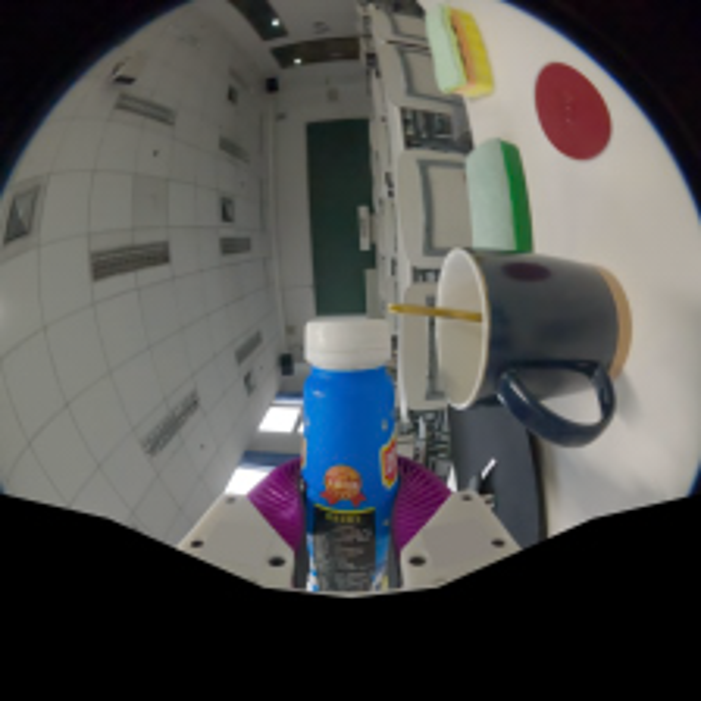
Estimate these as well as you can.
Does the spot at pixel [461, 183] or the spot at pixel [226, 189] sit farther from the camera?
The spot at pixel [226, 189]

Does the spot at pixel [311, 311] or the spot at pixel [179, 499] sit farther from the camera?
The spot at pixel [311, 311]

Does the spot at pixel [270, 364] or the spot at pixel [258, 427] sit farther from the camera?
The spot at pixel [270, 364]

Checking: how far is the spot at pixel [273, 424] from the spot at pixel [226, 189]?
4.26 m

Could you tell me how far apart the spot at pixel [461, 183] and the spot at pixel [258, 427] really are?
4.86 m

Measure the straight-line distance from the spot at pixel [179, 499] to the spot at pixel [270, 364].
3.59 m

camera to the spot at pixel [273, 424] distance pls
5.02 m

